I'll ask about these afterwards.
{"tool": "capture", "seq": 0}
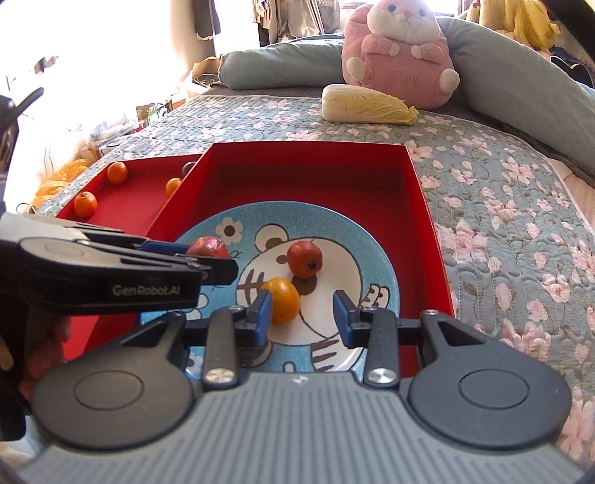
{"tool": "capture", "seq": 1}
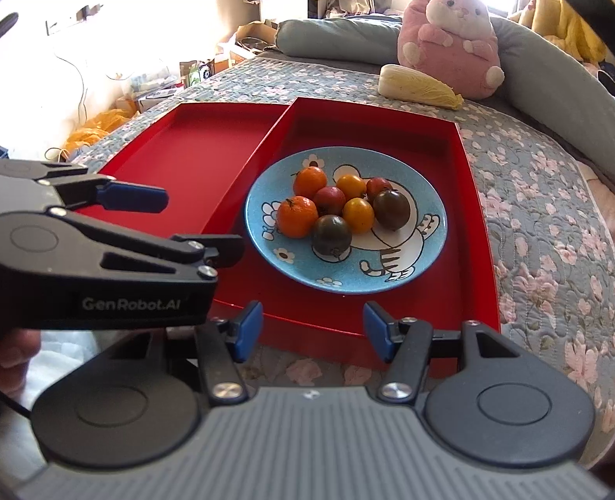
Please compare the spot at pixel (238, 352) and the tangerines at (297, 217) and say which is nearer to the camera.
The spot at pixel (238, 352), by the look of it.

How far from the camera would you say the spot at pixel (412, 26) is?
Roughly 58.6 cm.

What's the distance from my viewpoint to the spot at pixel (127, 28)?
The camera is 96.6 cm from the spot at pixel (127, 28).

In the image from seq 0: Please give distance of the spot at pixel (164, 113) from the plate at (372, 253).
173.7 cm

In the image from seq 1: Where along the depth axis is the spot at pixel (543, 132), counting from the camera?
The depth is 53.3 cm.

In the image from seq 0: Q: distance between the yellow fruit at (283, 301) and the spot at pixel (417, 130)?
Approximately 45.5 cm.

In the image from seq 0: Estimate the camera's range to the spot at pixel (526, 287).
20.6 cm, roughly.

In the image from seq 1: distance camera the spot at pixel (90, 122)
That's 102.1 cm.

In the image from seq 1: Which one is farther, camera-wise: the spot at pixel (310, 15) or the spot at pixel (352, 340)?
That's the spot at pixel (310, 15).

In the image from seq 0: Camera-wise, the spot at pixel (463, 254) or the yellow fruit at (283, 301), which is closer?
Looks like the yellow fruit at (283, 301).

